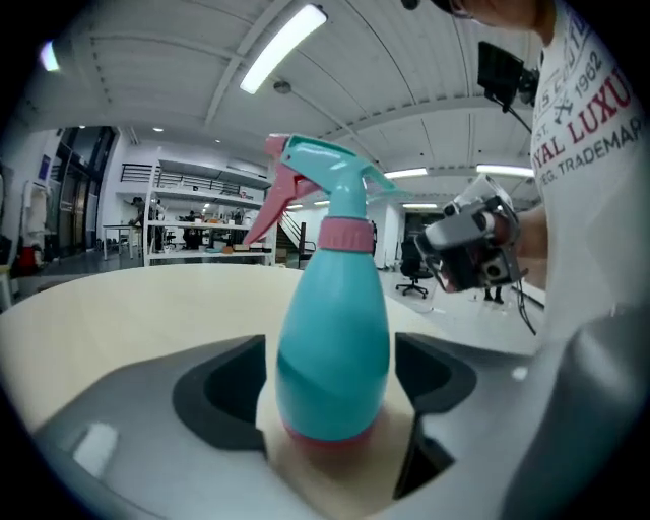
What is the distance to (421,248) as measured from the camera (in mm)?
129

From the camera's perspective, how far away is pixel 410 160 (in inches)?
111.07

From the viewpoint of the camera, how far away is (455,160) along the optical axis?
92.27 inches

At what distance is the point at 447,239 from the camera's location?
0.366ft

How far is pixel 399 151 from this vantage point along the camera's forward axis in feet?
8.51

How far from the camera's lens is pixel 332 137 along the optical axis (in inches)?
90.32

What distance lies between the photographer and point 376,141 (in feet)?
7.89

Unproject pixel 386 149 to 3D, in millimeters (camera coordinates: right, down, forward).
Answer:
(1174, -2255, 2608)

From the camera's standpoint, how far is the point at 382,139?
91.09 inches

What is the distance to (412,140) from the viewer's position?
7.047ft
